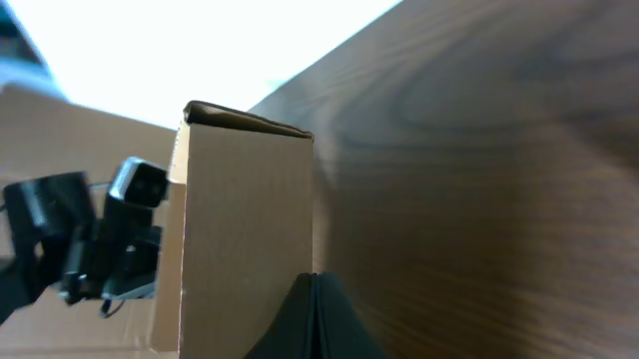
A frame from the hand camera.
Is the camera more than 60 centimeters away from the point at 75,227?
Nope.
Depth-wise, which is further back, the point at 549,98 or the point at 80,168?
The point at 80,168.
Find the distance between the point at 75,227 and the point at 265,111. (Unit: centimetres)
32.4 centimeters.
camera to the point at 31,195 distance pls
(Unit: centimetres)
31.0 centimeters.
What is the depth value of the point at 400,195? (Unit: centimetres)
23.3 centimeters.
